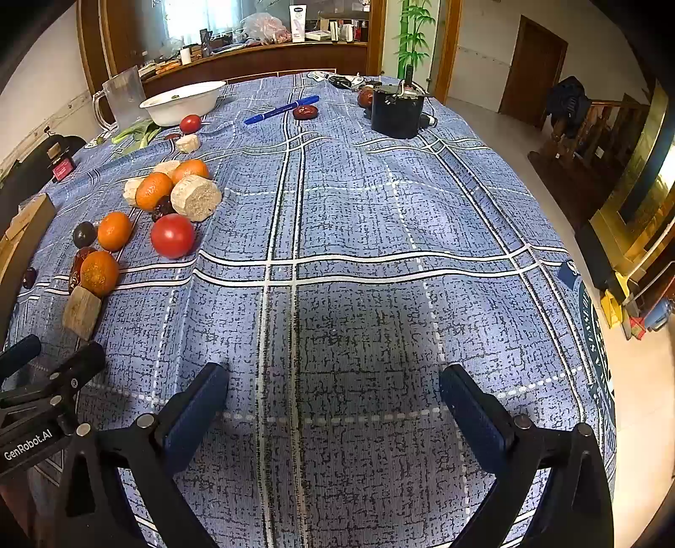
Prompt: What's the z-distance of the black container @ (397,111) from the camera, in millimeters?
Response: 216 millimeters.

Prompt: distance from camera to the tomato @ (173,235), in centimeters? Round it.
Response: 13 centimeters.

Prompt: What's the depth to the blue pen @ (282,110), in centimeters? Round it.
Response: 29 centimeters.

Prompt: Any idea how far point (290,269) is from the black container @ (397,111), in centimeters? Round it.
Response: 21 centimeters.

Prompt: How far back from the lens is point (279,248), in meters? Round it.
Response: 0.15 meters.

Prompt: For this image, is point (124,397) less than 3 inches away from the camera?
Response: No.

